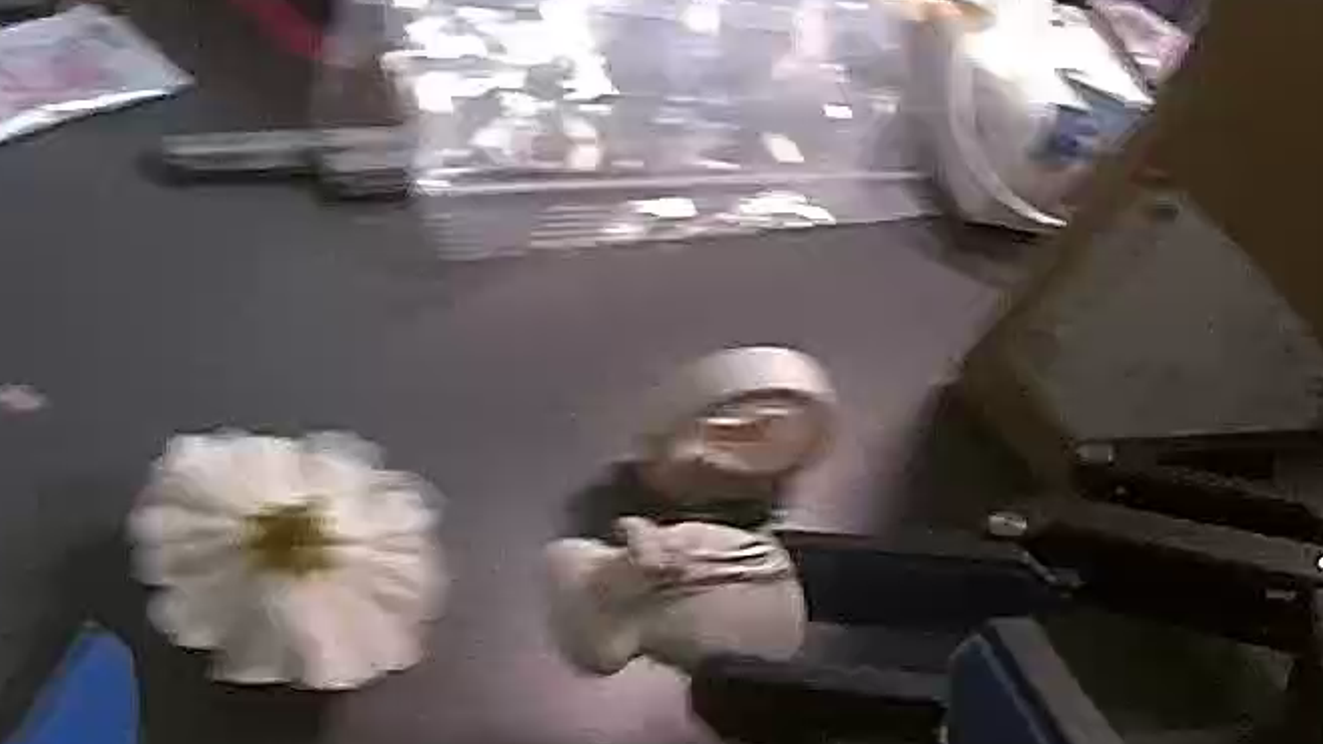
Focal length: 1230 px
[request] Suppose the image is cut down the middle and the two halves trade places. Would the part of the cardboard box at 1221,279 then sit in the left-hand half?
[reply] yes
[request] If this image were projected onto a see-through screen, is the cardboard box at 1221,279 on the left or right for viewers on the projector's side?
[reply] right
